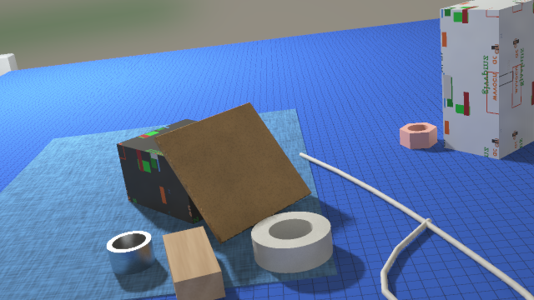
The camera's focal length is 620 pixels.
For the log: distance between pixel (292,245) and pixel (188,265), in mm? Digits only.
70
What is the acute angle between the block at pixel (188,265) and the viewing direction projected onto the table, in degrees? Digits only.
13
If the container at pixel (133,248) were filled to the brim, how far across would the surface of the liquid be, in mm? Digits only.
25
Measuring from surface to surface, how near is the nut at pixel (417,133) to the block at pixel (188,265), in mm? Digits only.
253
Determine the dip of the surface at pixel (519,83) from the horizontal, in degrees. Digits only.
90
